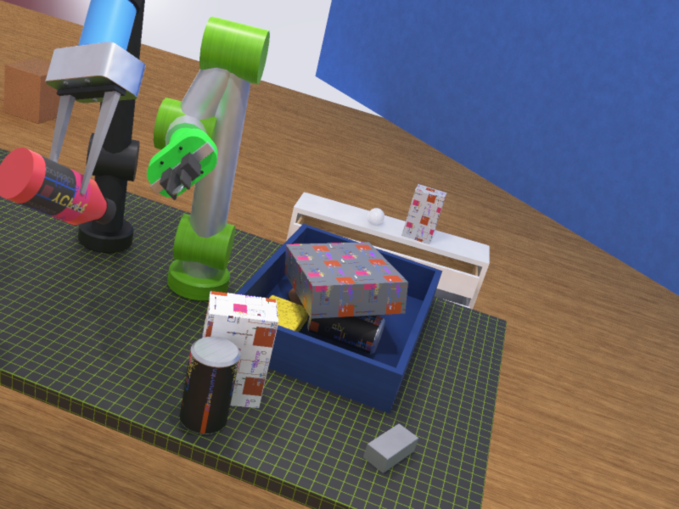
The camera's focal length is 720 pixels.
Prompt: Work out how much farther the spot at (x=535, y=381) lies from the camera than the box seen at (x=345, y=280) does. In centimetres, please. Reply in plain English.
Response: My estimate is 165.6 centimetres.

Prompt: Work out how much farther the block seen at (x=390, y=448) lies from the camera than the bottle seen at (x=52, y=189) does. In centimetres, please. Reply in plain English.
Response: My estimate is 25.9 centimetres.

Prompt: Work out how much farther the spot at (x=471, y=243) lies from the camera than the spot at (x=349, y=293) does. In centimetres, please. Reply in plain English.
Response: My estimate is 138.3 centimetres.

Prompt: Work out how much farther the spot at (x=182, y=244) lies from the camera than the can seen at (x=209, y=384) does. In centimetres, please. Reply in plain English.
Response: My estimate is 29.8 centimetres.

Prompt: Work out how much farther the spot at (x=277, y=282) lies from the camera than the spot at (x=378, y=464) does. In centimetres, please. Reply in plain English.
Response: My estimate is 38.1 centimetres.

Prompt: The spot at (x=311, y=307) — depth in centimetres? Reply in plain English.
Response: Estimated at 115.8 centimetres.

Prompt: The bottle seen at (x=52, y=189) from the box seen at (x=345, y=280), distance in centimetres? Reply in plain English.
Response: Close to 53.4 centimetres.

